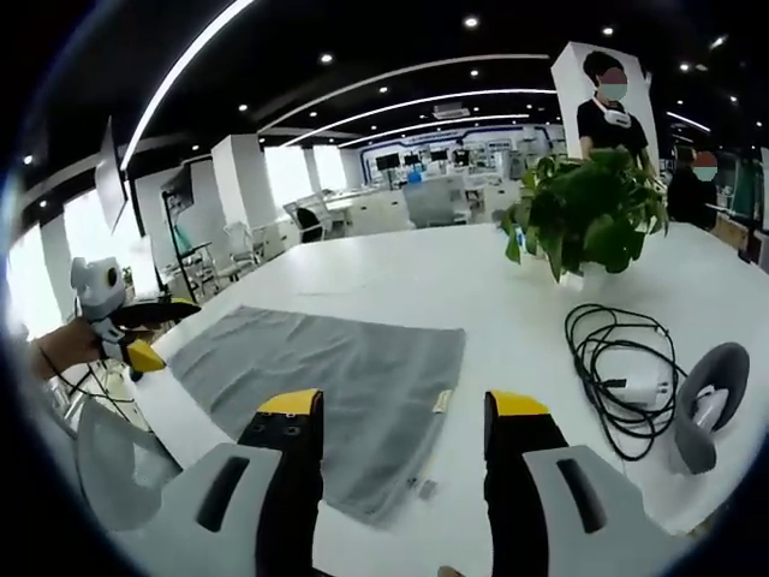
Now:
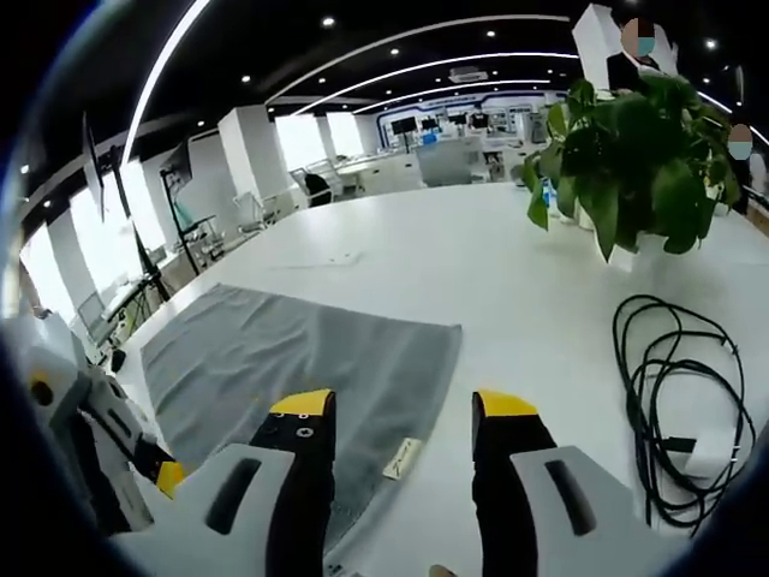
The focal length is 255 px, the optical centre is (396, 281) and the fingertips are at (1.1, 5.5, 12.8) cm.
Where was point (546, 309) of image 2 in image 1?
[518, 316]
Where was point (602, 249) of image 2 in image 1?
[555, 276]
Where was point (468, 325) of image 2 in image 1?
[468, 329]
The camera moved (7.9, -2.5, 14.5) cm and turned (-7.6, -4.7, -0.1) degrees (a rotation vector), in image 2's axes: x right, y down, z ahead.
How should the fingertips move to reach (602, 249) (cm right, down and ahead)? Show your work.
Match in image 1: (555, 276)
Lens distortion: too large to triangulate
Depth ≈ 21.8 cm
Right of the camera ≈ 23.5 cm
Down from the camera ≈ -3.7 cm
From the fingertips = (right, down, depth) - fingertips = (23.5, -3.7, 21.8) - (1.1, 5.5, 12.8) = (22.4, -9.2, 9.0) cm
Is that point where the fingertips would close? no
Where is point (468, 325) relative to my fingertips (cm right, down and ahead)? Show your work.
Match in image 1: (468, 329)
Lens distortion: small
Corrected for the turn = (468, 329) rotated by (7.6, 4.7, 0.1) degrees = (490, 296)
Disparity in y = 296 - 325 = -29 px
Pixels from centre = 296 - 281 = 15 px
Depth = (focal length · move down - pixels from centre · move ahead) / disparity = (255 · (-2.5) - 15 · 14.5) / (-29) = (-637.5 - 217.5) / (-29) = -855 / (-29) = 29.5 cm
Right of the camera ≈ 8.6 cm
Down from the camera ≈ 5.3 cm
From the fingertips = (right, down, depth) - fingertips = (8.6, 5.3, 29.5) - (1.1, 5.5, 12.8) = (7.5, -0.2, 16.7) cm
Is that point where the fingertips would close? no
